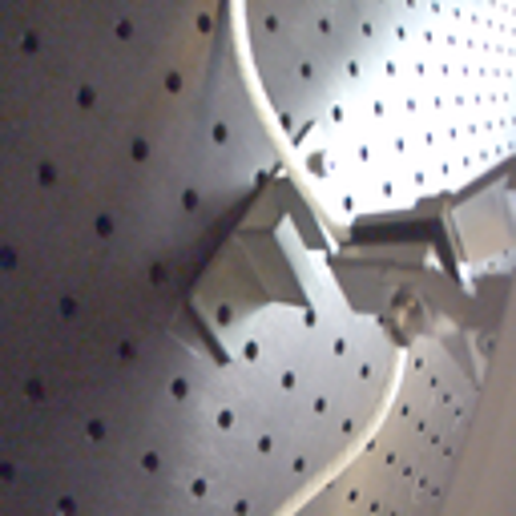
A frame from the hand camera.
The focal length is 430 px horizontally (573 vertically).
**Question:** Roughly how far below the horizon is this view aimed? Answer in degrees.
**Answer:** 54°.

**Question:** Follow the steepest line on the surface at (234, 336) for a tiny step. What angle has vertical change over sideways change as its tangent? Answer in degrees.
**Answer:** 1°.

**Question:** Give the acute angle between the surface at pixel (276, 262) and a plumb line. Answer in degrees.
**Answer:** 2°.

